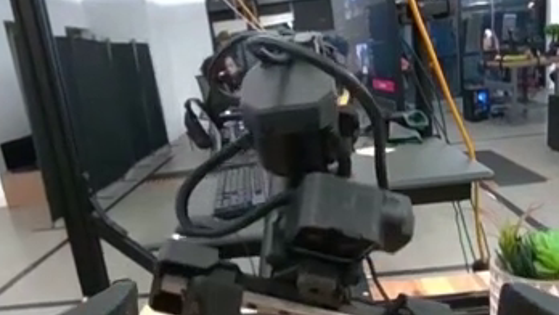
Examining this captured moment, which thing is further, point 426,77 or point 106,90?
point 106,90

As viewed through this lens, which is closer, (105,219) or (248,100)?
(248,100)

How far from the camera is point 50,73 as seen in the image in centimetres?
71.3

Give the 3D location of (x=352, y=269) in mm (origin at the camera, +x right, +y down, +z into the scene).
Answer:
(45, 69, 317)

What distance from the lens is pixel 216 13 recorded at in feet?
18.740

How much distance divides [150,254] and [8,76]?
209.23 inches

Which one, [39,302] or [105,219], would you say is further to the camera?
[39,302]

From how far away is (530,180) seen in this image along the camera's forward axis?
4.191 meters

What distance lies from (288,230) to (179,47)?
18.685ft

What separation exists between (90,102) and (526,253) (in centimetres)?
503.4

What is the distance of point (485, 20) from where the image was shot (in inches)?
222.40

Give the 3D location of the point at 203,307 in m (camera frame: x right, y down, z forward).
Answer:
(-0.042, 0.084, 0.283)

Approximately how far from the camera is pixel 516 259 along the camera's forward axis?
2.109ft

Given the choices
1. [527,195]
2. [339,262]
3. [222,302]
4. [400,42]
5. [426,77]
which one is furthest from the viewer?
[527,195]

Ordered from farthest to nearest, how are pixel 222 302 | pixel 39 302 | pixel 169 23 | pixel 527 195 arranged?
pixel 169 23, pixel 527 195, pixel 39 302, pixel 222 302

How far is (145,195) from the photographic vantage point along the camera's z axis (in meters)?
4.789

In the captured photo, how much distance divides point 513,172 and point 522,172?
7.6 centimetres

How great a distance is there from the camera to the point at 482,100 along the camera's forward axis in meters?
5.868

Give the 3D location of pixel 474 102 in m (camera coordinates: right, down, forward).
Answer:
(2.173, -0.602, 5.885)

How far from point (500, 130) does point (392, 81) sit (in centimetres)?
533.0

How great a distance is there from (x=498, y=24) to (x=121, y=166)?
4.237m

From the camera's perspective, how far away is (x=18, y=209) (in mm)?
5135

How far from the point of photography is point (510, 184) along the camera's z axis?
4161mm
